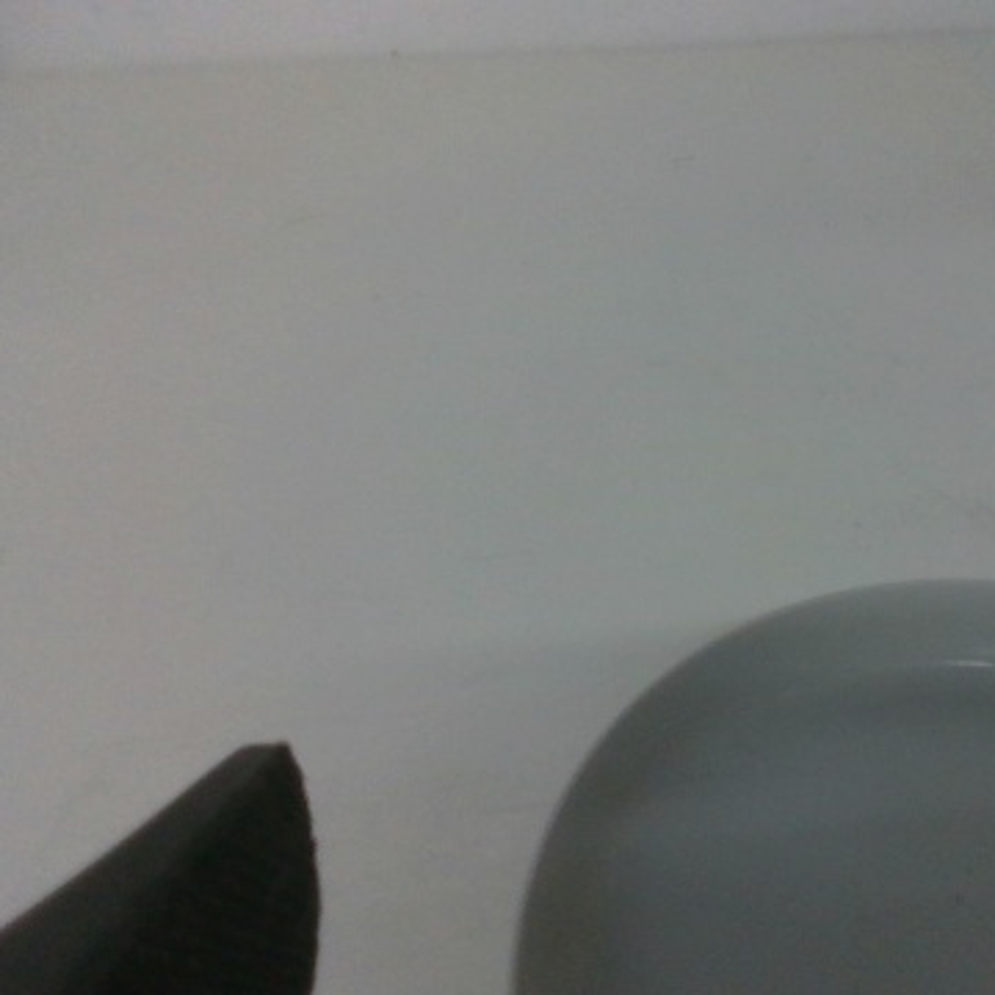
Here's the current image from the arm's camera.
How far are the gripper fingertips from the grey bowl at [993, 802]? around 14.9 cm
